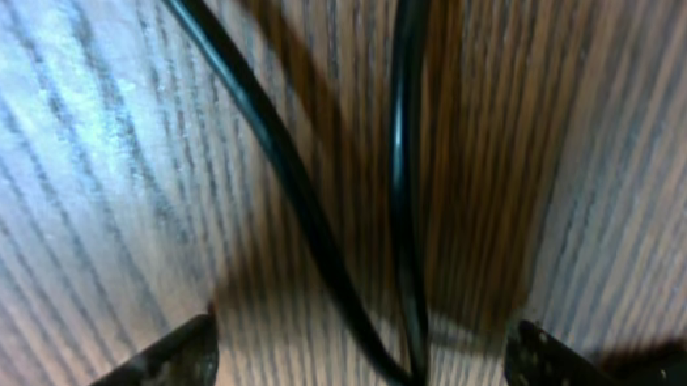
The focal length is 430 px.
Find which of the point at (681, 58) and the point at (80, 246) lies farther from the camera. Tell me briefly.
The point at (80, 246), by depth.
Measure how far the point at (80, 246) and the point at (678, 104) are from each other. Tell me briefly.
Roughly 118 millimetres.
distance the point at (73, 210) and the point at (326, 298)
Answer in a sentence.
I'd say 54 millimetres.
How far into the scene is the point at (326, 298), counting from the camera? Answer in a sentence.
It's roughly 94 millimetres from the lens.
Is the separation between the point at (73, 210) and the camera under 70 millimetres?
no
